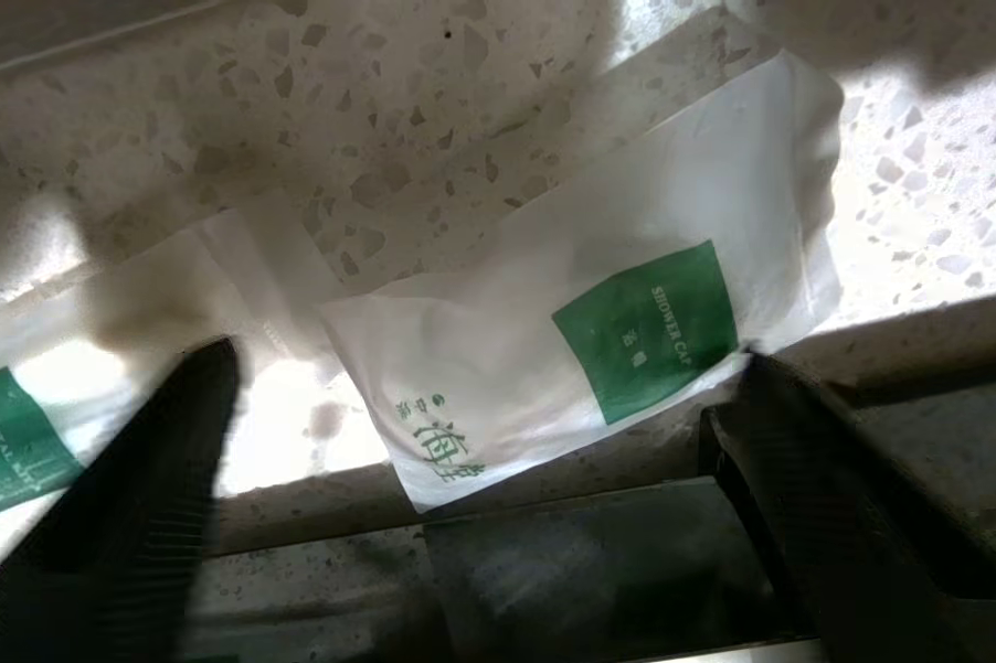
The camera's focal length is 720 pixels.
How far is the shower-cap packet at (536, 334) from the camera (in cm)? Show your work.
Physical span ≈ 8.9 cm
Edge pixels: (374, 424), (831, 172)
Span in pixels = √((831 − 374)² + (424 − 172)²) = 522 px
Depth = focal length × physical span ÷ span in pixels = 720 × 8.9 ÷ 522 = 12.3 cm
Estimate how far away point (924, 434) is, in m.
0.145
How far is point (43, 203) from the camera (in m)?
0.114
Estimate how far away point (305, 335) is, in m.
0.131
